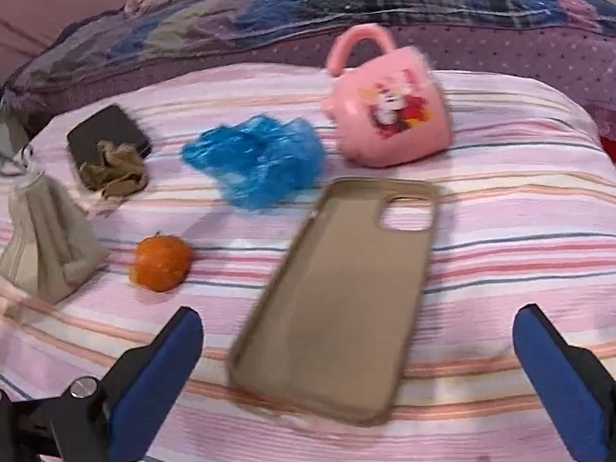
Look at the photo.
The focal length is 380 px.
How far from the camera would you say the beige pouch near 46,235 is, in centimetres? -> 18.2 cm.
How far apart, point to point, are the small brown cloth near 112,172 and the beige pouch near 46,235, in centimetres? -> Around 9.9 cm.
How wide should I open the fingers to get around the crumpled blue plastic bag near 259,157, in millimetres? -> Something like 75 mm.
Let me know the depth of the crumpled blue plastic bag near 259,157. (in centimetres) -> Its depth is about 22.9 cm.
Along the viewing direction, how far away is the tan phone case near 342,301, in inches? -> About 7.2 in.
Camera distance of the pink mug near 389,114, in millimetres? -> Maybe 235 mm.
